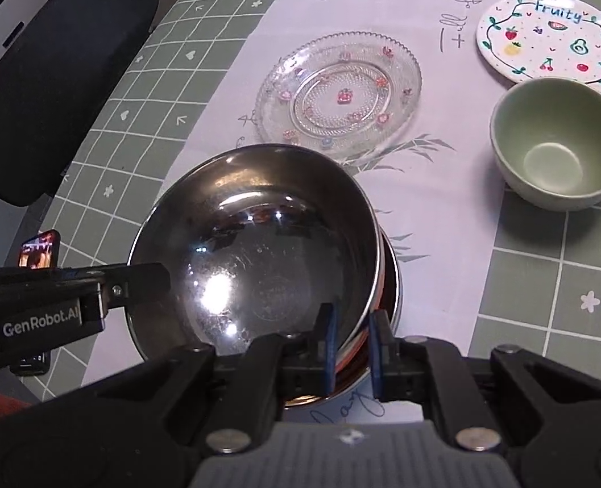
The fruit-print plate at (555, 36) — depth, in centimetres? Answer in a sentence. The fruit-print plate at (555, 36) has a depth from the camera of 30.5 centimetres.
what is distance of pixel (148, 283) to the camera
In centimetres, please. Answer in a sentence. Pixel (148, 283) appears at a camera distance of 18.5 centimetres.
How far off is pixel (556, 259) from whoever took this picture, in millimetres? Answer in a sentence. Looking through the camera, pixel (556, 259) is about 247 millimetres away.
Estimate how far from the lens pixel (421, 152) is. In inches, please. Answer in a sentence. In camera coordinates, pixel (421, 152) has a depth of 12.3 inches.
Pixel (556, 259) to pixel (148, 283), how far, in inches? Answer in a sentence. Pixel (556, 259) and pixel (148, 283) are 9.7 inches apart.
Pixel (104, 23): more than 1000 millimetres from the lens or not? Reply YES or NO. NO
